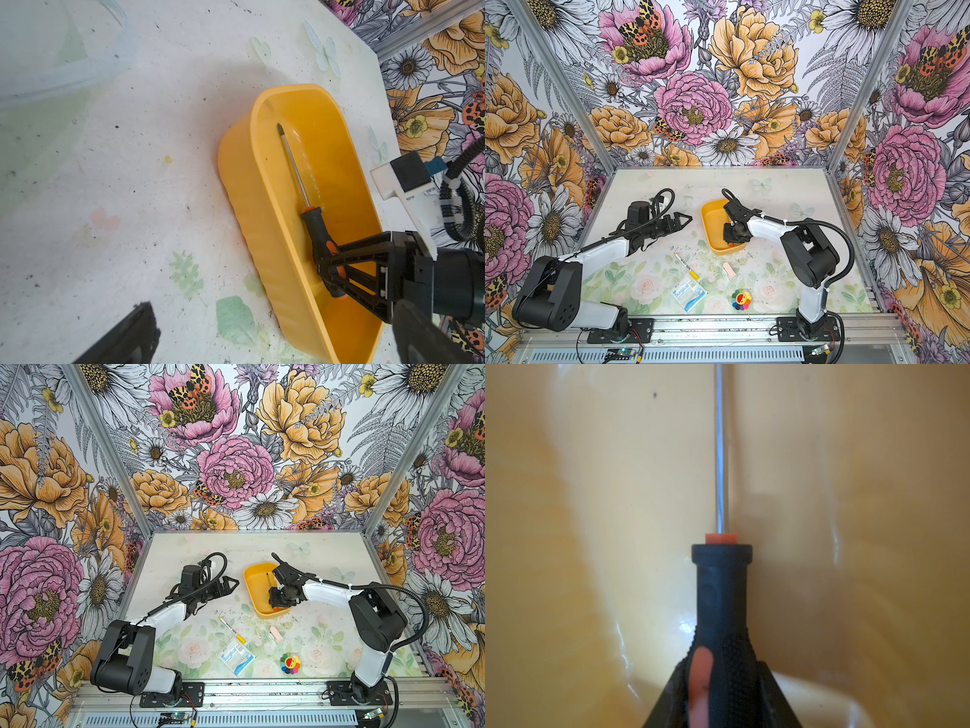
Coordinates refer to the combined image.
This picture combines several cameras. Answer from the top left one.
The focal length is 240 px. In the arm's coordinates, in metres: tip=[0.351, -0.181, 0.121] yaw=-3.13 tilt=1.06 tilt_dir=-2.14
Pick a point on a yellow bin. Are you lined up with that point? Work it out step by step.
Yellow bin: pixel (238, 184)
Going straight down, the gripper lands at: (160, 301)
Offset right in the image ≈ 0.038 m
Offset up in the image ≈ 0.083 m
Image right, in the arm's axes = (cos(yaw), sin(yaw)) = (cos(-3.13), sin(-3.13)) = (-1.000, -0.012)
Image up, in the arm's axes = (-sin(yaw), cos(yaw)) = (0.012, -1.000)
Move = offset right × image right + offset up × image up = 0.038 × (-1.000, -0.012) + 0.083 × (0.012, -1.000) = (-0.037, -0.083) m
Goal = tip + move = (0.351, -0.181) + (-0.037, -0.083) = (0.314, -0.264) m
Distance to move = √((-0.037)² + (-0.083)²) = 0.091 m
Lined up (within 0.02 m)? 0.091 ≥ 0.02, so no
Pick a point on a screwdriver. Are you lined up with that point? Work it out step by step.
Screwdriver: pixel (297, 173)
Going straight down, the gripper lands at: (160, 301)
Offset right in the image ≈ 0.147 m
Offset up in the image ≈ 0.129 m
Image right, in the arm's axes = (cos(yaw), sin(yaw)) = (cos(-3.13), sin(-3.13)) = (-1.000, -0.012)
Image up, in the arm's axes = (-sin(yaw), cos(yaw)) = (0.012, -1.000)
Move = offset right × image right + offset up × image up = 0.147 × (-1.000, -0.012) + 0.129 × (0.012, -1.000) = (-0.145, -0.131) m
Goal = tip + move = (0.351, -0.181) + (-0.145, -0.131) = (0.206, -0.312) m
Distance to move = √((-0.145)² + (-0.131)²) = 0.195 m
Lined up (within 0.02 m)? 0.195 ≥ 0.02, so no
